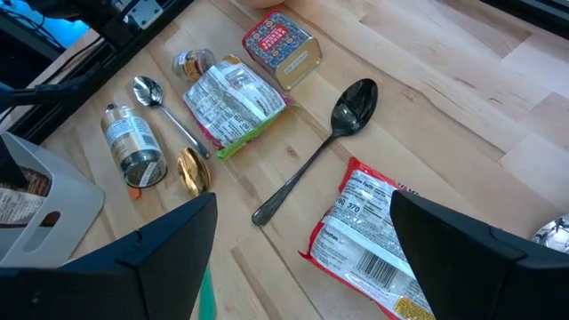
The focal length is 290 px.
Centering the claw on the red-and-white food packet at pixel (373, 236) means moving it 0.069 m to the right and 0.096 m down.
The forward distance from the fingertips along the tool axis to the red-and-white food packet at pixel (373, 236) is 0.117 m.
